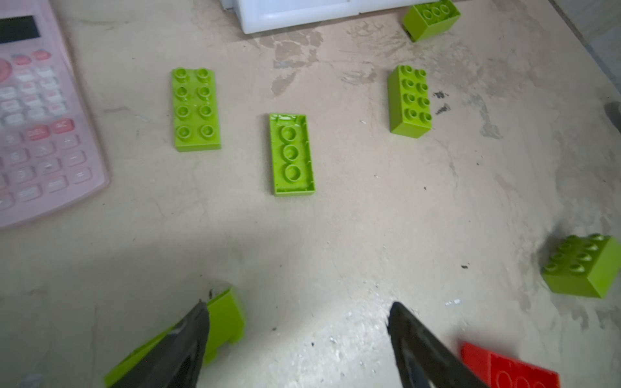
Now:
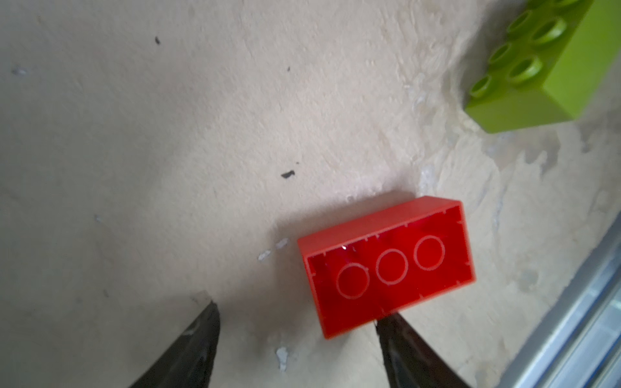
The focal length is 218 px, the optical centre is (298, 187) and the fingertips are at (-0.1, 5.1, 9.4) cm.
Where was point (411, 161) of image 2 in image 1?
[518, 289]
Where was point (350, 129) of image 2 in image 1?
[492, 258]
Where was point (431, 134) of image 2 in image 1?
[526, 279]
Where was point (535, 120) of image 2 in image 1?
[580, 293]
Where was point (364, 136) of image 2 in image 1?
[497, 265]
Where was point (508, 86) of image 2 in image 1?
[568, 271]
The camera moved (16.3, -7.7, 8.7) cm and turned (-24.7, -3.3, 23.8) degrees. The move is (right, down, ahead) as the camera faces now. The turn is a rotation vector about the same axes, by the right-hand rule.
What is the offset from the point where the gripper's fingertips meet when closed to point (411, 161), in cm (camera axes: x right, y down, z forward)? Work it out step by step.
Match in image 1: (518, 289)
Lens distortion: small
With the camera's turn undone = (518, 289) rotated by (24.7, 3.3, -23.8) degrees = (546, 92)
Shift in x = 546 - 411 = 135 px
Pixels from centre = 546 - 298 = 248 px
Depth = (focal length · move right - pixels from centre · move ahead) / shift = (218 · 16.3 - 248 · 8.7) / 135 = (3553.4 - 2157.6) / 135 = 1395.8 / 135 = 10.3 cm
Right of the camera = (x - centre x) · depth / focal length = (411 - 298) · 10.3 / 218 = 5.3 cm
Down from the camera = (y - centre y) · depth / focal length = (161 - 187) · 10.3 / 218 = -1.2 cm
From the fingertips = (right, down, depth) - fingertips = (5.3, -1.2, 10.3) - (-0.1, 5.1, 9.4) = (5.4, -6.3, 0.9) cm
Between the fingers? no
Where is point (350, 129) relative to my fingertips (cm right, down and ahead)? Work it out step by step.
Match in image 1: (492, 258)
Lens distortion: small
With the camera's turn undone = (492, 258) rotated by (24.7, 3.3, -23.8) degrees = (516, 71)
Shift in x = 516 - 350 = 166 px
Pixels from centre = 516 - 298 = 218 px
Depth = (focal length · move right - pixels from centre · move ahead) / shift = (218 · 16.3 - 218 · 8.7) / 166 = (3553.4 - 1896.6) / 166 = 1656.8 / 166 = 10.0 cm
Right of the camera ≈ 2.4 cm
Down from the camera ≈ -2.4 cm
From the fingertips = (right, down, depth) - fingertips = (2.4, -2.4, 10.0) - (-0.1, 5.1, 9.4) = (2.5, -7.5, 0.6) cm
Between the fingers? no
